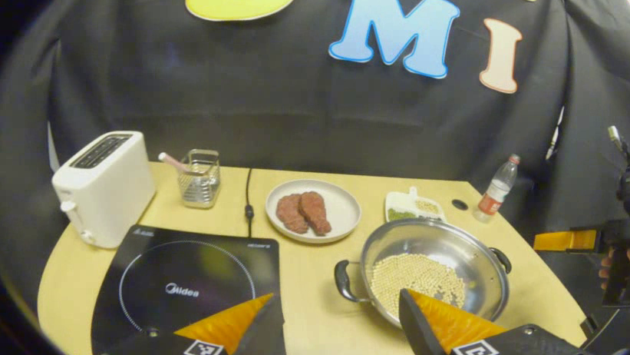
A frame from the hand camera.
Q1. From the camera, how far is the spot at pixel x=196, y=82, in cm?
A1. Depth: 50.8 centimetres.

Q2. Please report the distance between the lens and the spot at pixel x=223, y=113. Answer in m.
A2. 0.566 metres, roughly.

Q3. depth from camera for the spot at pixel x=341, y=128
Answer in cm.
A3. I'd say 63.8 centimetres.

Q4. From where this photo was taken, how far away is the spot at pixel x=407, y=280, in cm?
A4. Roughly 38.5 centimetres.

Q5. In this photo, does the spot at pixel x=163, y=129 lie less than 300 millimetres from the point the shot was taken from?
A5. Nope

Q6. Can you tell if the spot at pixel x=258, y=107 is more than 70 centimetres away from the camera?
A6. Nope

